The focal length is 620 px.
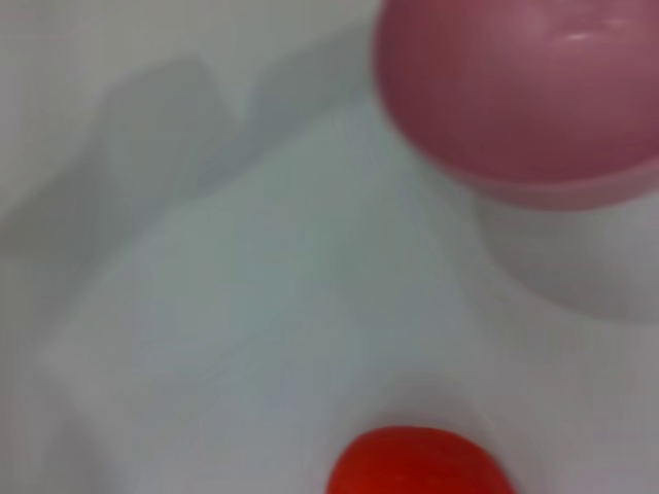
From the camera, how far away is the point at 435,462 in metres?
0.264

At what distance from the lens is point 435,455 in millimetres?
268

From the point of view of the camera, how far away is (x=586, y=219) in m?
0.316

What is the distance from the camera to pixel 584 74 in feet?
1.069

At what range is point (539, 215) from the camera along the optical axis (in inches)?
12.68

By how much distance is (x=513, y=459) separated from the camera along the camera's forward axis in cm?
27.2

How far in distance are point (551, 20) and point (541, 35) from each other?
1.0cm

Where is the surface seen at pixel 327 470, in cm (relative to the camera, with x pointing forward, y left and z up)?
(28.5, 0.4, -10.1)

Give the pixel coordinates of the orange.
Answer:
[417, 464]

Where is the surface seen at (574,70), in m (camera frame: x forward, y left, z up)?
(0.328, -0.124, 0.093)

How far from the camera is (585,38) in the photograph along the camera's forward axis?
1.093ft

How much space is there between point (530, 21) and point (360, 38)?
0.112m

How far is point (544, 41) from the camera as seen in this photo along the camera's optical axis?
0.336m

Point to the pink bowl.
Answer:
[525,93]
